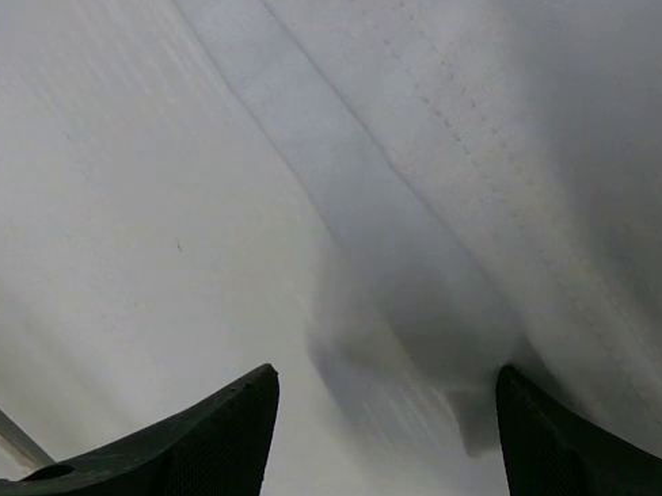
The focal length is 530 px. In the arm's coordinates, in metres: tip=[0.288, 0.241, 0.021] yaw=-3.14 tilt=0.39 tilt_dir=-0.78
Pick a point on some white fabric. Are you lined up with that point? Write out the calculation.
White fabric: pixel (381, 191)
Going straight down, the gripper lands at: (396, 357)
Offset right in the picture ≈ -0.002 m
Offset up in the picture ≈ 0.053 m
Picture right, in the arm's axes = (cos(yaw), sin(yaw)) = (cos(-3.14), sin(-3.14)) = (-1.000, -0.002)
Picture up, in the arm's axes = (-sin(yaw), cos(yaw)) = (0.002, -1.000)
Move = offset right * picture right + offset up * picture up = -0.002 * (-1.000, -0.002) + 0.053 * (0.002, -1.000) = (0.002, -0.053) m
Target = tip + move = (0.288, 0.241) + (0.002, -0.053) = (0.290, 0.188) m
Length of the move = sqrt(0.002^2 + (-0.053)^2) = 0.053 m
Lined up (within 0.02 m)? 0.053 >= 0.02, so no
